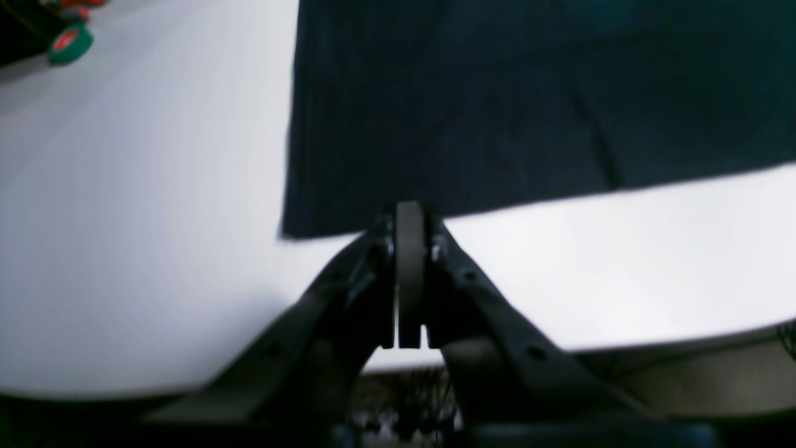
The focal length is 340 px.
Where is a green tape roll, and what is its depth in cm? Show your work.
Position in the image: (69, 44)
Edges: (50, 62), (88, 28)
Span in pixels = sqrt((88 - 50)^2 + (62 - 28)^2) = 51 px
Real span ≈ 6.0 cm
Distance from the camera = focal length * real span / span in pixels = 340 * 6.0 / 51 = 40.0 cm
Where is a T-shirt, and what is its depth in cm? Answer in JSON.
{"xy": [529, 94], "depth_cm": 25.9}
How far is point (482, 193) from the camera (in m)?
0.234
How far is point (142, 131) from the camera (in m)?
0.320
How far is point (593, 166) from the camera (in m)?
0.227
